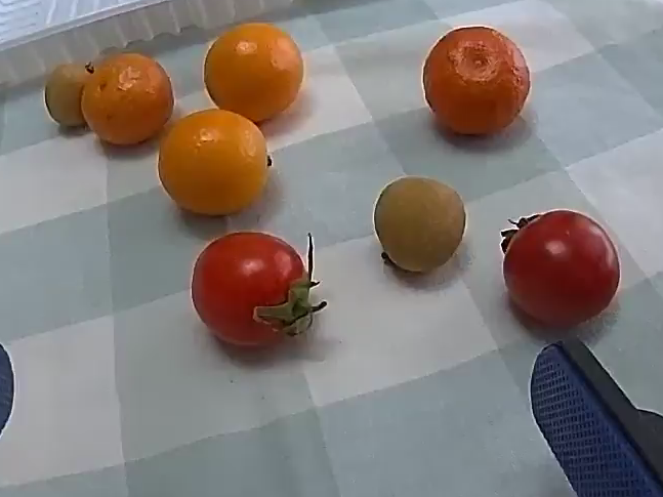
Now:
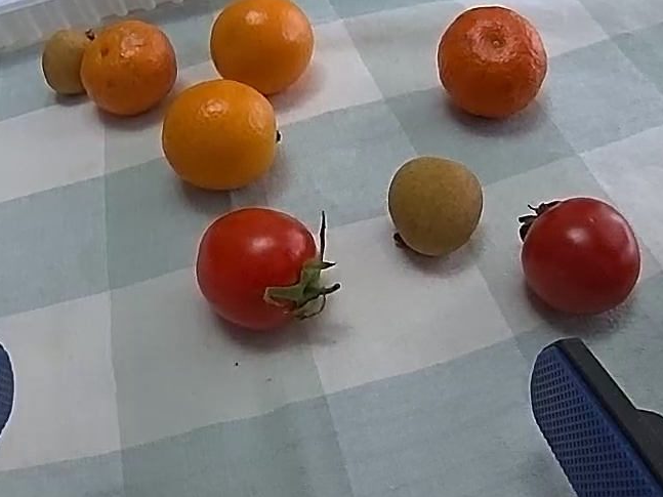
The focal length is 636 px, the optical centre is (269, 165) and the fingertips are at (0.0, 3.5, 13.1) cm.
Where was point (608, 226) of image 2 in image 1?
[586, 238]
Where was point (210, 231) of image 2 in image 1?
[203, 255]
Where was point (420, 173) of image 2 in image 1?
[404, 193]
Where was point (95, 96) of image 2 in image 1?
[96, 128]
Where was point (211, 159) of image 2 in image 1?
[205, 186]
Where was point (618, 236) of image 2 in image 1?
[597, 247]
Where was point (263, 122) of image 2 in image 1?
[254, 149]
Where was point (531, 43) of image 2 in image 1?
[513, 61]
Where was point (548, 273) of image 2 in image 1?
[529, 285]
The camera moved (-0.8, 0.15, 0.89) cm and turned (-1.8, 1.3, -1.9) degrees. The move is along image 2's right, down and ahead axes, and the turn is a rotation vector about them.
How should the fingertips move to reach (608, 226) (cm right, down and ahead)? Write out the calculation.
Match in image 1: (586, 238)
Lens distortion: too large to triangulate
Estimated depth ≈ 15.6 cm
Right of the camera ≈ 9.3 cm
Down from the camera ≈ 1.7 cm
From the fingertips = (right, down, depth) − fingertips = (9.3, 1.7, 15.6) − (0.0, 3.5, 13.1) = (9.3, -1.8, 2.5) cm
Would closing now pinch that exact spot? no
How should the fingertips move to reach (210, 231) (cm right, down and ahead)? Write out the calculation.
Match in image 1: (203, 255)
Lens distortion: small
With the camera's turn undone = (203, 255) rotated by (1.8, -1.3, 1.9) degrees = (186, 232)
Shift in x = 186 − 210 = -24 px
Pixels from centre = 186 − 269 = -83 px
Depth = (focal length × move right − pixels from centre × move ahead) / shift = (636 × (-0.8) − (-83) × 0.89) / (-24) = (-508.8 − (-73.87)) / (-24) = -434.93 / (-24) = 18.1 cm
Right of the camera = (x − centre x) × depth / focal length = (210 − 269) × 18.1 / 636 = -1.7 cm
Down from the camera = (y − centre y) × depth / focal length = (231 − 165) × 18.1 / 636 = 1.9 cm
From the fingertips = (right, down, depth) − fingertips = (-1.7, 1.9, 18.1) − (0.0, 3.5, 13.1) = (-1.7, -1.6, 5.0) cm
Would closing now pinch that exact spot? no
